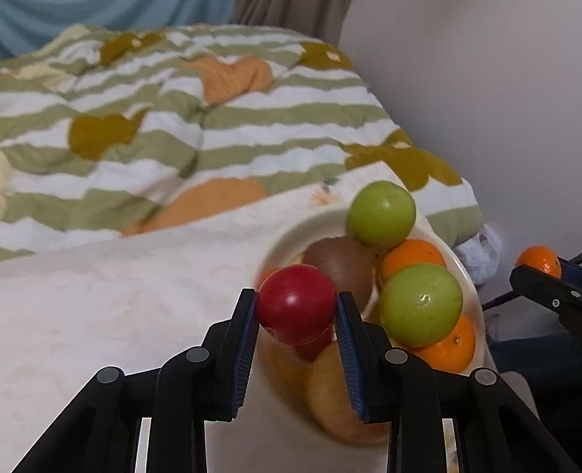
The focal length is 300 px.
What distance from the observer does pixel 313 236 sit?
0.244 meters

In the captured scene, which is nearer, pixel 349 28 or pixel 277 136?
pixel 277 136

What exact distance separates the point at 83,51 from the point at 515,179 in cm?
125.7

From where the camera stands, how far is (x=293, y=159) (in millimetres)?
523

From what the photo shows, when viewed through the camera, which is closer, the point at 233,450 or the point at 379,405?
the point at 379,405

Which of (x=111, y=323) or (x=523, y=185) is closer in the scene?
(x=111, y=323)

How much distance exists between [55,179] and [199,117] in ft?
1.100

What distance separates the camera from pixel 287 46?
811 mm

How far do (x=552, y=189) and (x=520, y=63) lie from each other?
299 mm

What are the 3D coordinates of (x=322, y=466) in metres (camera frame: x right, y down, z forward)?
(0.021, 0.164, 0.168)

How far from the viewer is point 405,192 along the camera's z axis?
215 millimetres

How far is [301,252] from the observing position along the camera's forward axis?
24.1 centimetres

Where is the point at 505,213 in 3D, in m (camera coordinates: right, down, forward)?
(0.537, -0.052, 0.620)

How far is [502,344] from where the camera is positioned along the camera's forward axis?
502mm

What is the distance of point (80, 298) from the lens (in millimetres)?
196

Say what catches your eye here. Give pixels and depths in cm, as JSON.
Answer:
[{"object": "red fruit", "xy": [296, 309], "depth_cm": 10.7}]

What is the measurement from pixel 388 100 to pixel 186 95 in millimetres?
692

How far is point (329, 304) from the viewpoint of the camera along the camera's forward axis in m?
0.113
